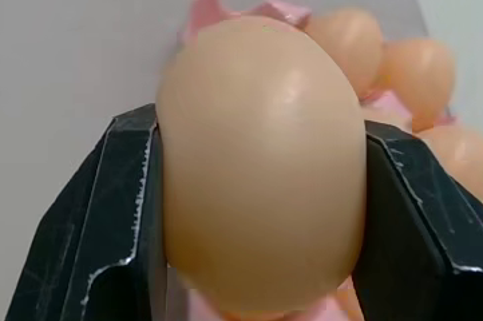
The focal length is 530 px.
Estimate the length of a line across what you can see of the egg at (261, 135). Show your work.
Actual size ≈ 5.1 cm
Endpoints: (253, 16), (274, 313)
Size in the image = √((274 − 253)² + (313 − 16)²) = 298 px
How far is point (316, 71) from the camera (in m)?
0.088
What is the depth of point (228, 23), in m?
0.097
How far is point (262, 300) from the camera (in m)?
0.081
